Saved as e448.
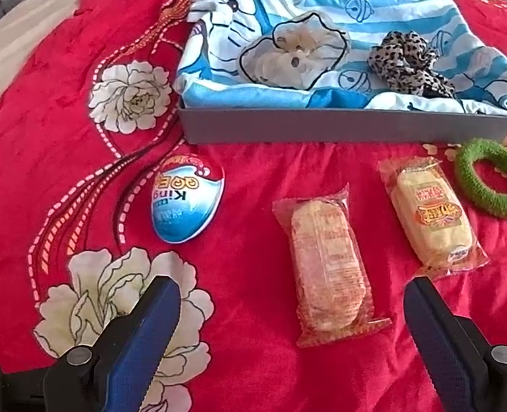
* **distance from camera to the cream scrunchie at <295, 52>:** 28.6 cm
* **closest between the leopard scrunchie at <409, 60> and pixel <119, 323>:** pixel <119, 323>
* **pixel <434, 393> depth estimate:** 17.0 cm
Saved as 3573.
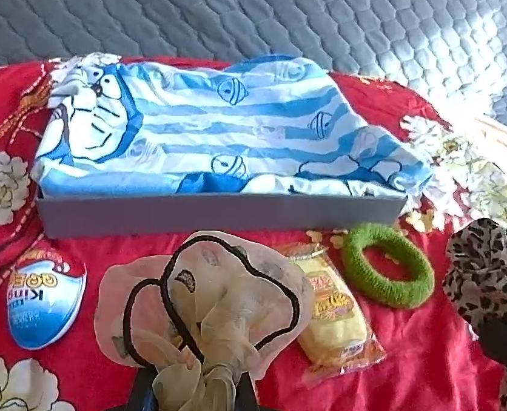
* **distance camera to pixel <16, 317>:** 17.0 cm
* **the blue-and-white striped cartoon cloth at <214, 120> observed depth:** 40.7 cm
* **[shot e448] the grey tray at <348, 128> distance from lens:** 27.8 cm
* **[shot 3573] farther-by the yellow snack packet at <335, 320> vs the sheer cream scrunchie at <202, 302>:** 10.2 cm
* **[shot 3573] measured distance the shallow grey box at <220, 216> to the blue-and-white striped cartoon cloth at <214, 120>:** 16.7 cm
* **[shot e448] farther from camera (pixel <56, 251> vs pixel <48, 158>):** pixel <48, 158>
